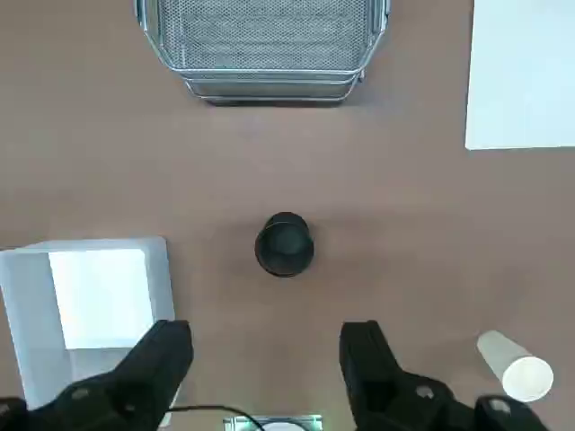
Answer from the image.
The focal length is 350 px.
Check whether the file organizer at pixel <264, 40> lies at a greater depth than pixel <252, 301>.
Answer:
No
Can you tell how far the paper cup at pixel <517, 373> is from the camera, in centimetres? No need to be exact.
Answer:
55 cm
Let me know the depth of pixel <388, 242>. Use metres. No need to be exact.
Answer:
0.62 m
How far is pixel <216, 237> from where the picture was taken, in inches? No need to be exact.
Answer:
25 in
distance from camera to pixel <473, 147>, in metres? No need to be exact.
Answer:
0.59 m
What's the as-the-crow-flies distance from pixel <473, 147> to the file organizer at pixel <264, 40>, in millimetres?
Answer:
388 mm
